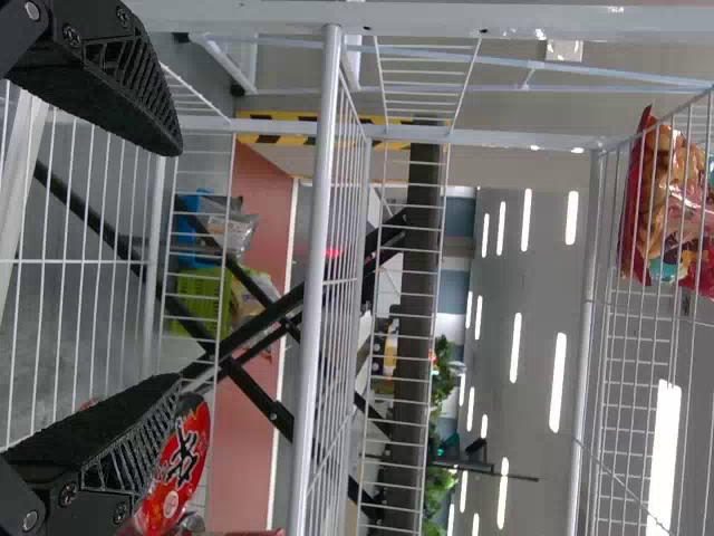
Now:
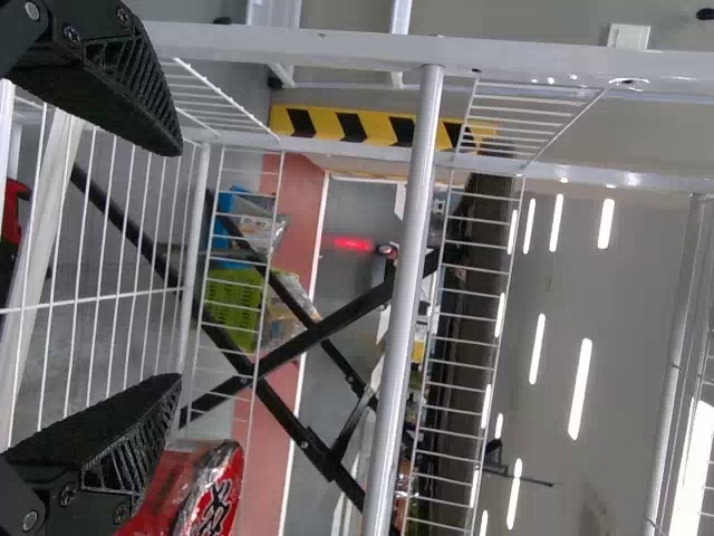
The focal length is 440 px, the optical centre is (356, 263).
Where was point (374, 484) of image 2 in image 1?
[302, 372]
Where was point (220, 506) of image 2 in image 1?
[188, 455]
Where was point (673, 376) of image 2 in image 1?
[587, 311]
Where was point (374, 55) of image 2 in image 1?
[284, 19]
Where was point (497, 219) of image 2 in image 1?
[428, 182]
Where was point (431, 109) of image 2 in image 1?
[331, 60]
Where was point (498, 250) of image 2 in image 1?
[429, 209]
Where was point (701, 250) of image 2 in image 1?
[602, 198]
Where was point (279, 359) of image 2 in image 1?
[244, 334]
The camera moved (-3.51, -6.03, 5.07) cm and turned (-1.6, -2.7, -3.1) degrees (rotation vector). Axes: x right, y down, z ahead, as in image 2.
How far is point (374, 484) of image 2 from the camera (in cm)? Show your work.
In image 1: (302, 372)
Lens distortion: small
Without the rotation = (302, 372) rotated by (1.6, 2.7, 3.1) degrees = (318, 356)
Shift in y = 356 - 484 = -128 px
Pixels from centre = 356 - 263 = 93 px
Depth = (focal length × move down - pixels from centre × move ahead) / shift = (440 × (-6.03) - 93 × 5.07) / (-128) = (-2653.2 - 471.51) / (-128) = -3124.71 / (-128) = 24.4 cm
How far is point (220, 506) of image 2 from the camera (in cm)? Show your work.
In image 1: (188, 455)
Lens distortion: small
Without the rotation = (188, 455) rotated by (1.6, 2.7, 3.1) degrees = (204, 429)
Shift in y = 429 - 506 = -77 px
Pixels from centre = 429 - 263 = 166 px
Depth = (focal length × move down - pixels from centre × move ahead) / shift = (440 × (-6.03) - 166 × 5.07) / (-77) = (-2653.2 - 841.62) / (-77) = -3494.82 / (-77) = 45.4 cm
